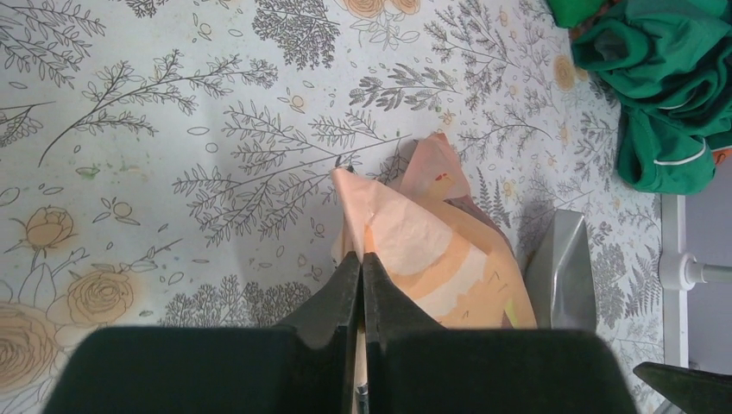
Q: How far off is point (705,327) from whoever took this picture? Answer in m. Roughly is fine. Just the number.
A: 0.60
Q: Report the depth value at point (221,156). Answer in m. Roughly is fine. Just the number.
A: 0.21
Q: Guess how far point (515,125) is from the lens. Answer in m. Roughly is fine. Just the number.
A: 0.36
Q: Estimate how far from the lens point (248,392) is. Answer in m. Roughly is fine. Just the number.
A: 0.03
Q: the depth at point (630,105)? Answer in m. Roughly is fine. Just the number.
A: 0.44
